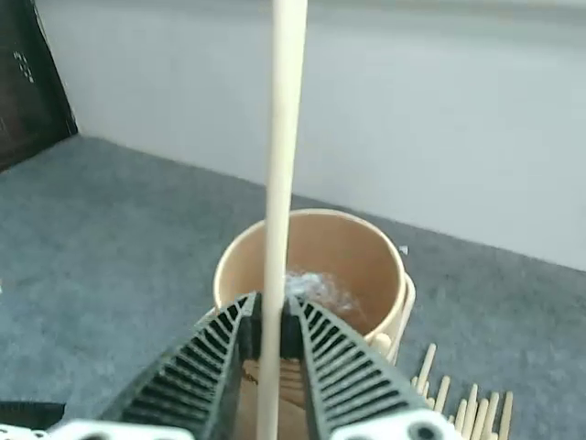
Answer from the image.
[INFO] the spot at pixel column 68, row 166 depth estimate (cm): 60.4
